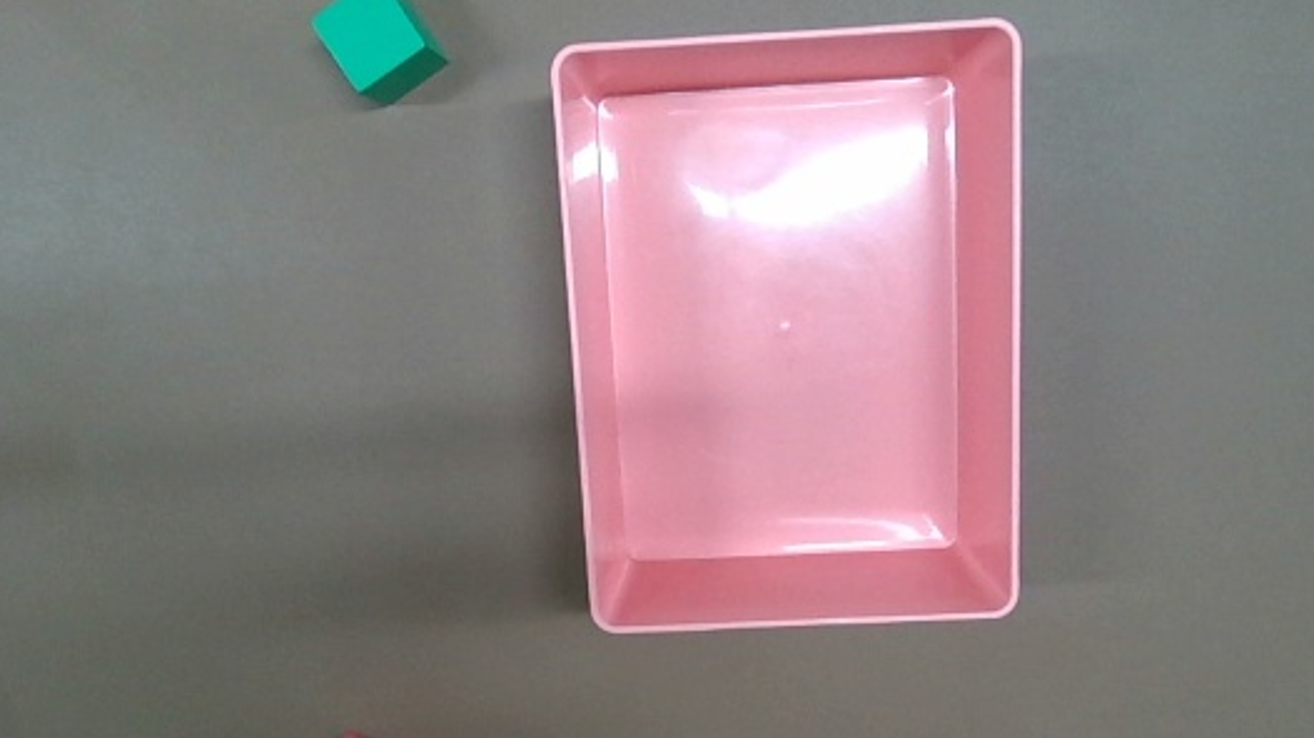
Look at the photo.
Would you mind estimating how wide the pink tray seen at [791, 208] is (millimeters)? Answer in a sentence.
In reality, the pink tray seen at [791, 208] is 247 millimeters wide.
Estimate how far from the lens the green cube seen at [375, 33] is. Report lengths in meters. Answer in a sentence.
Measured from the camera, the green cube seen at [375, 33] is 0.545 meters away.
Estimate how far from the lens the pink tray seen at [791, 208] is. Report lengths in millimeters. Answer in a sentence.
Seen from the camera, the pink tray seen at [791, 208] lies at a depth of 601 millimeters.
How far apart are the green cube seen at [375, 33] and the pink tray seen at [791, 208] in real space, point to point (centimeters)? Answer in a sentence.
The estimated distance from the pink tray seen at [791, 208] to the green cube seen at [375, 33] is 26.3 centimeters.
